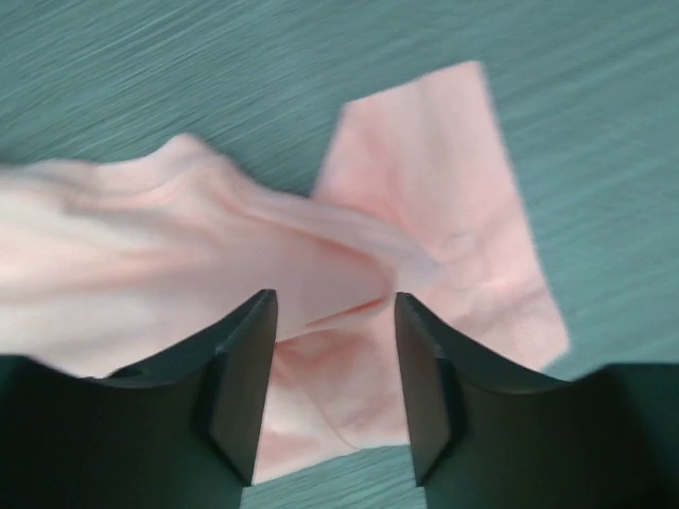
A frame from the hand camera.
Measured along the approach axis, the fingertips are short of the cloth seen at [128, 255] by 3.7 centimeters.
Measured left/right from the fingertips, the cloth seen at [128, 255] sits 9.4 centimeters to the left.
